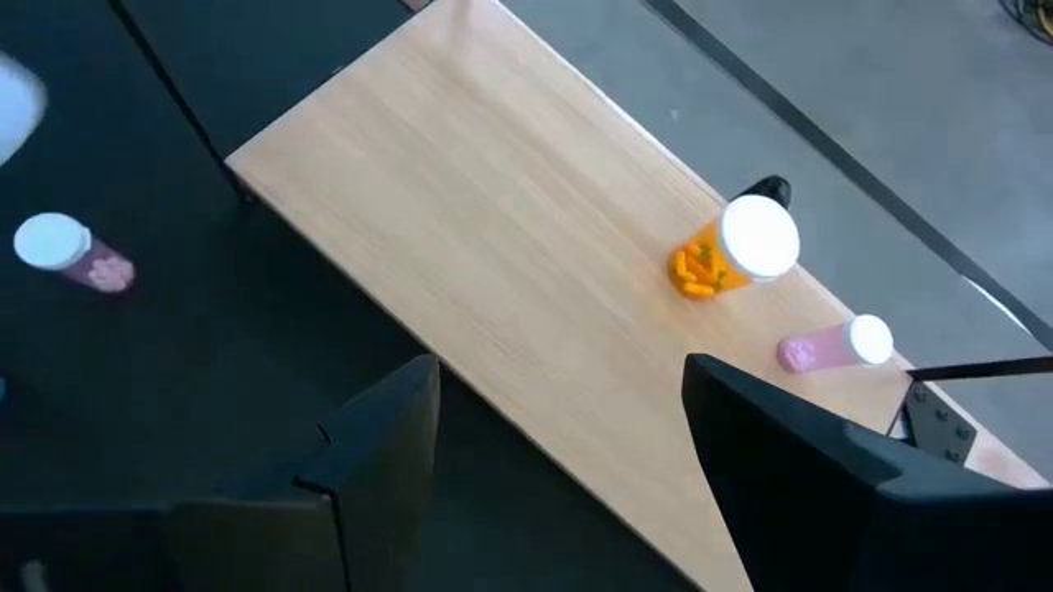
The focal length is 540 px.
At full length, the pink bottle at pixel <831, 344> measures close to 0.063 metres.
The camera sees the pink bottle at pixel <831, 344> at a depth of 0.300 metres.
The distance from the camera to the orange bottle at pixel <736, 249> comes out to 0.271 metres.
